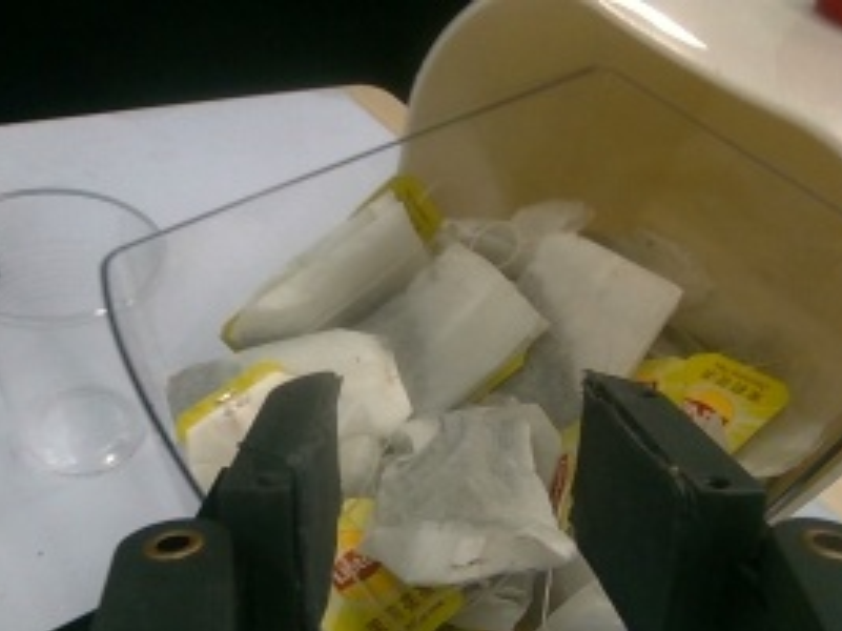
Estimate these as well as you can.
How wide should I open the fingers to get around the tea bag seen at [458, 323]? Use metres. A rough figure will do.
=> About 0.04 metres
